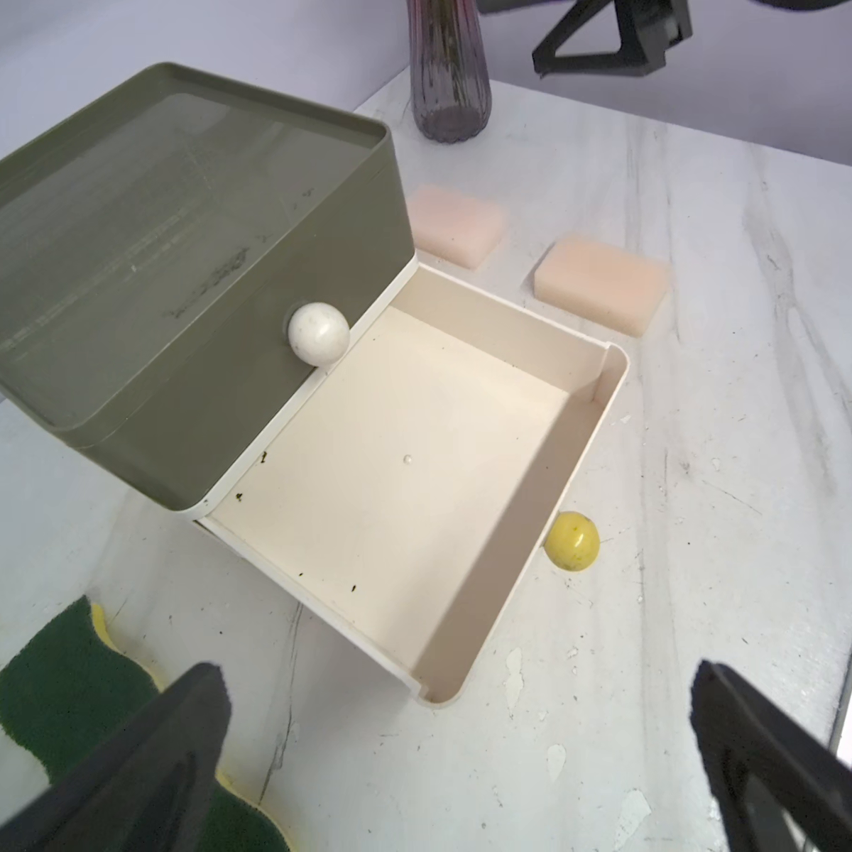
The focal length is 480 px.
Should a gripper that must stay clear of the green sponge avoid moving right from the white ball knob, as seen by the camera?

No.

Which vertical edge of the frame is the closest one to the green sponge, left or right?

Left.

